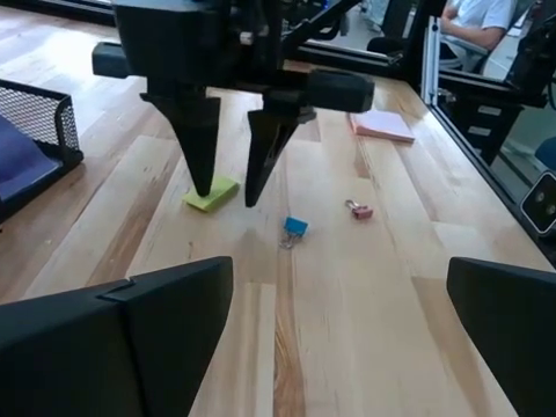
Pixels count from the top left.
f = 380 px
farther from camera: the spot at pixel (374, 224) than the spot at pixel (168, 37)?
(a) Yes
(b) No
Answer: (a) Yes
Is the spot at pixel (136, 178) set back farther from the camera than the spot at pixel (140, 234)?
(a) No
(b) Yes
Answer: (b) Yes
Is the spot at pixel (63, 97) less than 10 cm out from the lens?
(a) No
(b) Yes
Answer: (a) No
